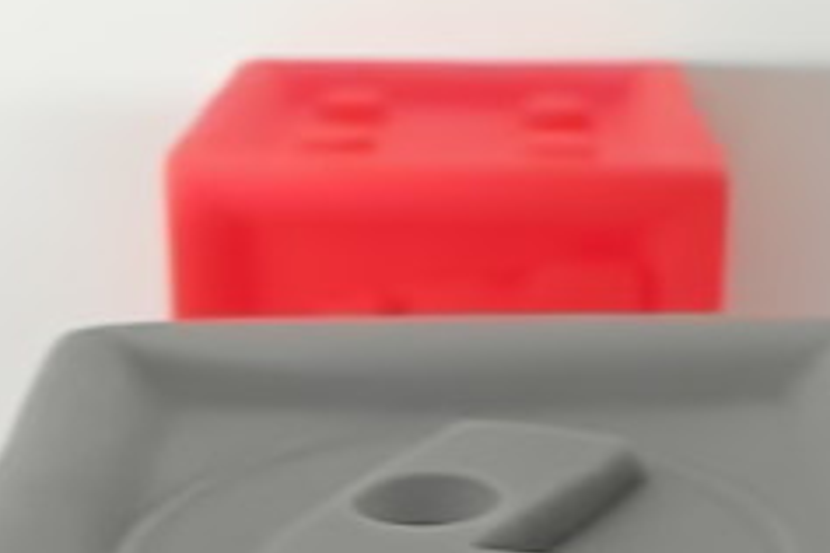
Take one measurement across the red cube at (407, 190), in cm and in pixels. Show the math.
Actual span: about 5.4 cm
Opposite edges: (169, 190), (726, 190)
Span in the image = 726 - 169 = 557 px
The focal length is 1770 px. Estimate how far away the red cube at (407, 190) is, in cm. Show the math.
Depth = focal length * actual span / span in the image = 1770 * 5.4 / 557 = 17.2 cm
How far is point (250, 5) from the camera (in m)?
0.217
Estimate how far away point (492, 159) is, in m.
0.176
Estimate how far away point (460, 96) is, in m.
0.208
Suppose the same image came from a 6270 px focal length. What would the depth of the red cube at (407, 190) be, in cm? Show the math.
Depth = focal length * actual span / span in the image = 6270 * 5.4 / 557 = 60.8 cm
